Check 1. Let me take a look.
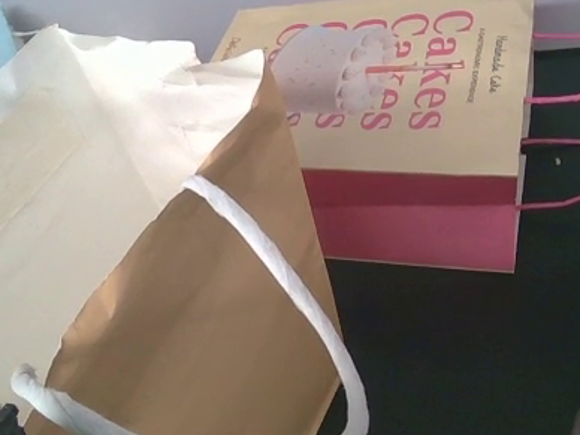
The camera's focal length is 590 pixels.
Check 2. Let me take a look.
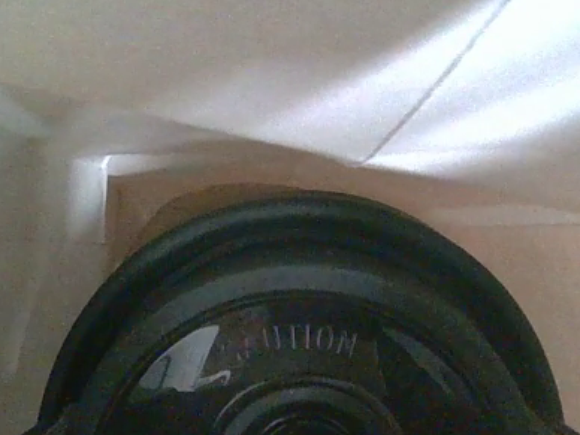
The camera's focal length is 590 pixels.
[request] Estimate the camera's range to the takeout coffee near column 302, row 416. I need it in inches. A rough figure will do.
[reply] 3 inches
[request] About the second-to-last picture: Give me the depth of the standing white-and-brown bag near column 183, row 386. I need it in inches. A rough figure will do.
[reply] 8 inches
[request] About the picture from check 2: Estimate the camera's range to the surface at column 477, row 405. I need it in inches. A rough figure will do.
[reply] 3 inches
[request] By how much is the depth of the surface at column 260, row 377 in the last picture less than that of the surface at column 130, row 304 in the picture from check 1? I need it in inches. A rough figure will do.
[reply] 3 inches
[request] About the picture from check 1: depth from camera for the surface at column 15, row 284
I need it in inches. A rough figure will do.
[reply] 11 inches
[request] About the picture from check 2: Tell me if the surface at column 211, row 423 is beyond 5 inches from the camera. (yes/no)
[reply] no
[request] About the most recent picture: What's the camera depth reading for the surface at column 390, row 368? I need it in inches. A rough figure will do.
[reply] 3 inches
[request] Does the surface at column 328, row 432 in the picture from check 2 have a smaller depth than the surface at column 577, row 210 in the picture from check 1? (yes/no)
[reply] yes
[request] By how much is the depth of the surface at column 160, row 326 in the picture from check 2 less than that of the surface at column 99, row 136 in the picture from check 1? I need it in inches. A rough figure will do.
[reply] 9 inches
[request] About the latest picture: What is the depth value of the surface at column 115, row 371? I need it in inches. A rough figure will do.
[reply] 3 inches
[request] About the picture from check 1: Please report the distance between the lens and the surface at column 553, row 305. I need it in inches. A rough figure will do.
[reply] 16 inches
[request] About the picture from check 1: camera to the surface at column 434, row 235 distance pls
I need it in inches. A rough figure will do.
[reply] 17 inches
